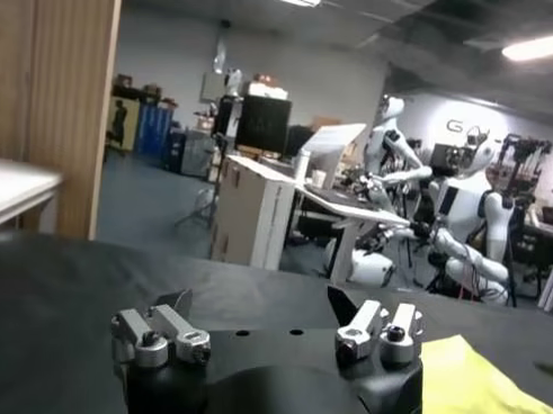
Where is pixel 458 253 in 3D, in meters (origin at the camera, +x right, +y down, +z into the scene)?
(0.853, 0.220, 1.800)

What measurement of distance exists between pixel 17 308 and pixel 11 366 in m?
0.10

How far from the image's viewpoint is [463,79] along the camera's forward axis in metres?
5.56

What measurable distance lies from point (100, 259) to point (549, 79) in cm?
618.3

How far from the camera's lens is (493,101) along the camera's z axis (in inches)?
213.26

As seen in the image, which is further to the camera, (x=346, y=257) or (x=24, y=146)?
(x=346, y=257)

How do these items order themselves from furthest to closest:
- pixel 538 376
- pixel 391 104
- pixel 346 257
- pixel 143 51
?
pixel 143 51 → pixel 391 104 → pixel 346 257 → pixel 538 376

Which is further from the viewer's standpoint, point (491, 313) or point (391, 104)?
point (391, 104)

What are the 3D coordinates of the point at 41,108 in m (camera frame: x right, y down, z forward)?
(-0.814, -0.341, 1.208)

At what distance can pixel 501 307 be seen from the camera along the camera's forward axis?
0.80m

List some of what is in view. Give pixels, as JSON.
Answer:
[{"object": "shirt", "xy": [472, 376]}]

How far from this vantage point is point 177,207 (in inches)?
160.14

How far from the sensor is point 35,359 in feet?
1.05

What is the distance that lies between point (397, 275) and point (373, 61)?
3.78 m

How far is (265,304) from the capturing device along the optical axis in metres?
0.55

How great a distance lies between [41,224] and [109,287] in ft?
2.57

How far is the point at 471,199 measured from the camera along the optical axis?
204.0 cm

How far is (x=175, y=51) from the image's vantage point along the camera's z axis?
19.878 feet
